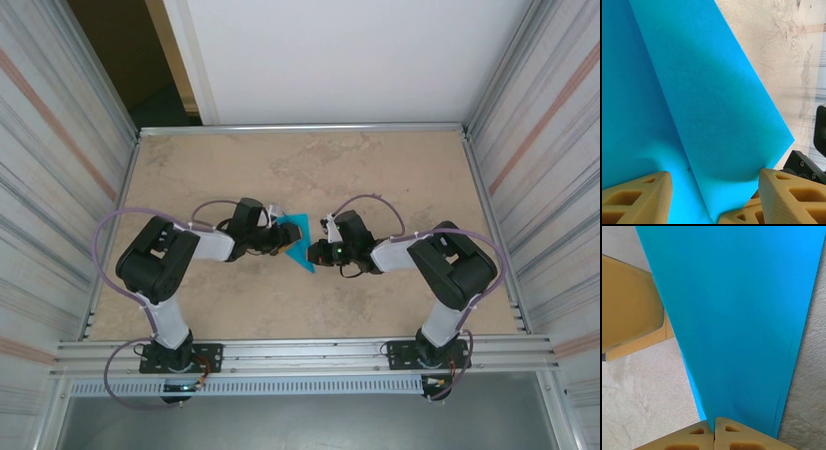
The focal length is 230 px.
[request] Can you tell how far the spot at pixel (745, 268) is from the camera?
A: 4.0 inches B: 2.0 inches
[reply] A: 4.0 inches
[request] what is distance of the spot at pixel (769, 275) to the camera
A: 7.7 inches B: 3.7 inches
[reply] B: 3.7 inches
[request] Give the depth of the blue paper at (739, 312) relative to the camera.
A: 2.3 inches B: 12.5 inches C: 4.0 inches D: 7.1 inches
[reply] C: 4.0 inches
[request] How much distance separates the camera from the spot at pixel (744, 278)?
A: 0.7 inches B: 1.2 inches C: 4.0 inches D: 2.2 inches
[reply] C: 4.0 inches
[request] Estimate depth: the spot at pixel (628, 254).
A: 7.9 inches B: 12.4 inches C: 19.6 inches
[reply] A: 7.9 inches
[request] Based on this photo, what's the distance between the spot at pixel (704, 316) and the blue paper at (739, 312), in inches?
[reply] 0.7 inches
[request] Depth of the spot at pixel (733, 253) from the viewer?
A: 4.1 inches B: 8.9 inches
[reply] A: 4.1 inches
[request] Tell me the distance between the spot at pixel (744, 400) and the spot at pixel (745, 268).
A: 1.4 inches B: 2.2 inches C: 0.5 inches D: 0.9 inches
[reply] B: 2.2 inches
